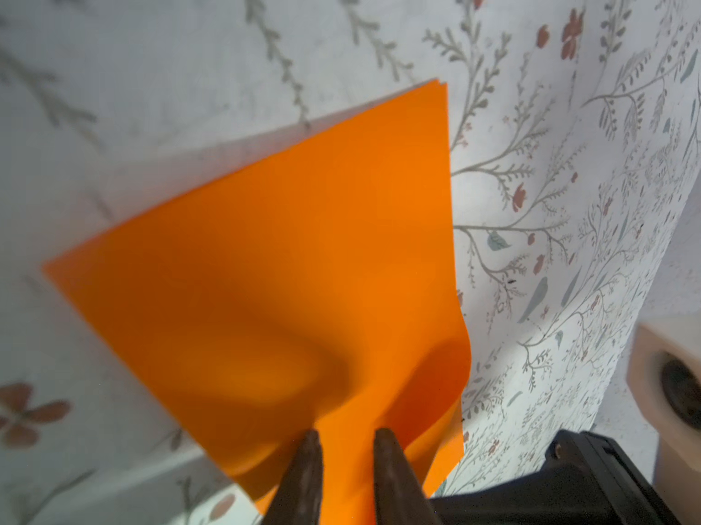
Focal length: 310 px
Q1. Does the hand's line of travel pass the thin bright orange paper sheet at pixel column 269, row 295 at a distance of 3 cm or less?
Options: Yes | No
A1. No

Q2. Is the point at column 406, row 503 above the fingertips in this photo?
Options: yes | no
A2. no

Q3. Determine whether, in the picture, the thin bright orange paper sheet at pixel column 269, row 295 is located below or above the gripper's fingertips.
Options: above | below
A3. above

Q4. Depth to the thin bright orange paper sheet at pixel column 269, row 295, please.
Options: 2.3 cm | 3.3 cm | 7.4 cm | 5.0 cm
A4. 7.4 cm

